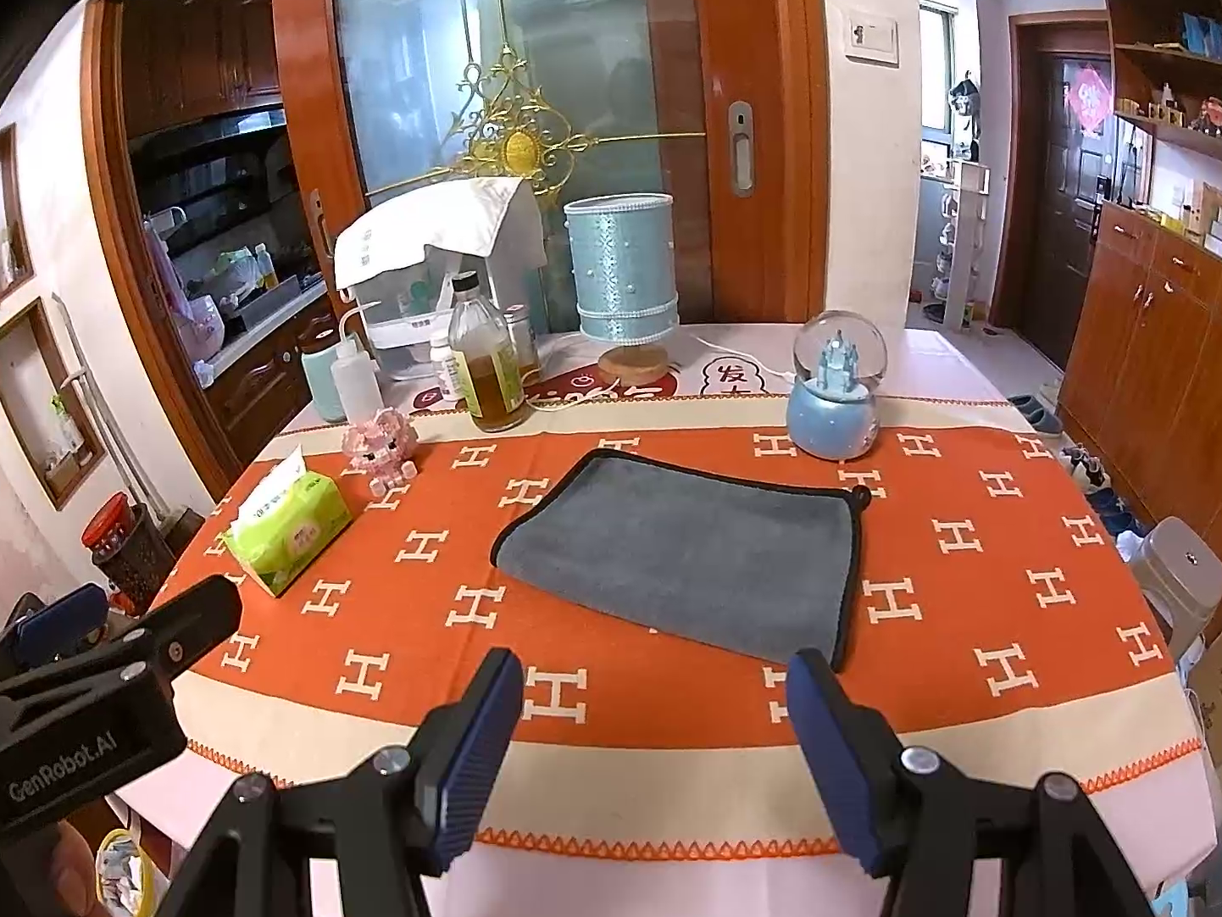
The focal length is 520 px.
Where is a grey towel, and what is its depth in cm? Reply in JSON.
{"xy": [747, 567], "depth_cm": 42.1}
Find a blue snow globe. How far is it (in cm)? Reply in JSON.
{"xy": [837, 349], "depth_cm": 47.7}
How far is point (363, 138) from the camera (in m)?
0.622
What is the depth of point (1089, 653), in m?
0.319
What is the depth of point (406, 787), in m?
0.073
